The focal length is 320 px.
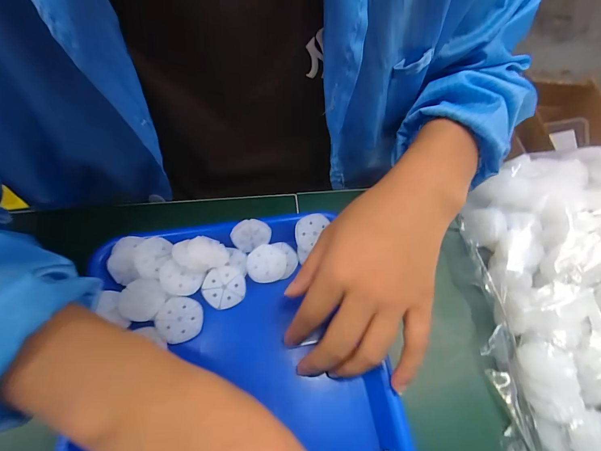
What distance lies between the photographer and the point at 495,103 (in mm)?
267

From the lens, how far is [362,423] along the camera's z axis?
0.846 ft

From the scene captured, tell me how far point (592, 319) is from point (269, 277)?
289 millimetres

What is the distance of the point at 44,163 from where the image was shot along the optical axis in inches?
10.39

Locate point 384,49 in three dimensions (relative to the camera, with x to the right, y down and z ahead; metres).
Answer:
(0.066, -0.139, 0.249)

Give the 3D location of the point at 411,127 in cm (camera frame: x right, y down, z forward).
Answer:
(10.5, -9.3, 30.0)

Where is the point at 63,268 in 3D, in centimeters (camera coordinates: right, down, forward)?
(-17.3, 3.1, 23.1)

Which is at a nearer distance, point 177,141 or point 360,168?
point 177,141

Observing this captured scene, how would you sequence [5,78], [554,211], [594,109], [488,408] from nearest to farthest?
[5,78]
[488,408]
[554,211]
[594,109]

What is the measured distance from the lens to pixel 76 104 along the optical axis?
0.236 m

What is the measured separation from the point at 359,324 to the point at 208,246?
0.518ft

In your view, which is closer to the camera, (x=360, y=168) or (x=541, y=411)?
(x=541, y=411)

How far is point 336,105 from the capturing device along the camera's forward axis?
0.877ft

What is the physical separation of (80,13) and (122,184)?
0.547 feet

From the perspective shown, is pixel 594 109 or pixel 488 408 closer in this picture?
pixel 488 408

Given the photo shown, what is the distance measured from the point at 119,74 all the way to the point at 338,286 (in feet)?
0.691

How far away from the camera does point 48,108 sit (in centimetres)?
23.2

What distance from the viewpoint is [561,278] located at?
27.1 cm

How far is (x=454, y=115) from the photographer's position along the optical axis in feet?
0.871

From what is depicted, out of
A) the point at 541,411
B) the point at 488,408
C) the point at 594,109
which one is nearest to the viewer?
the point at 541,411

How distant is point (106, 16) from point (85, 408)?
0.236 metres

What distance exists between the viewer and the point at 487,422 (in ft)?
0.886

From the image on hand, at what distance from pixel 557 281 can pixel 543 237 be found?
0.183ft
